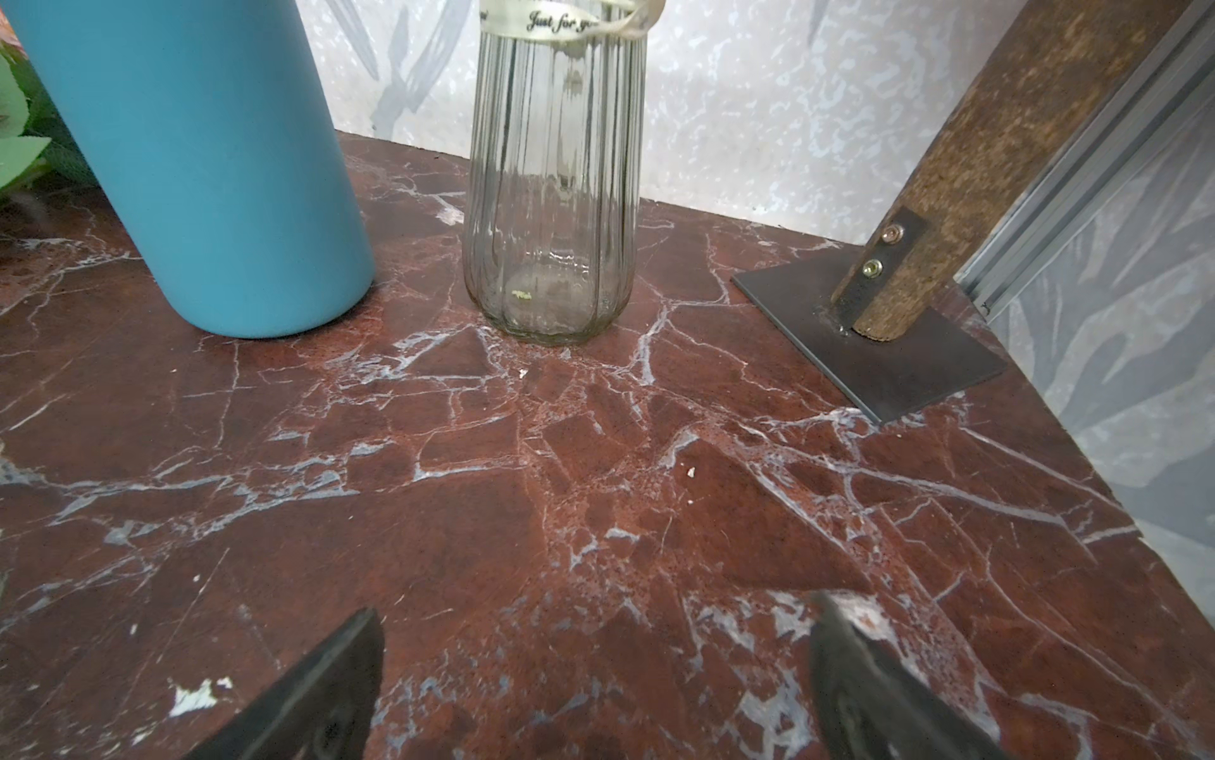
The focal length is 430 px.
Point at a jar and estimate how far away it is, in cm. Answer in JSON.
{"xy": [554, 72], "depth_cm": 16.5}
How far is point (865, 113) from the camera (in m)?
0.362
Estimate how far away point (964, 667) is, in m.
0.172
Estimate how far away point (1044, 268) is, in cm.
38.5
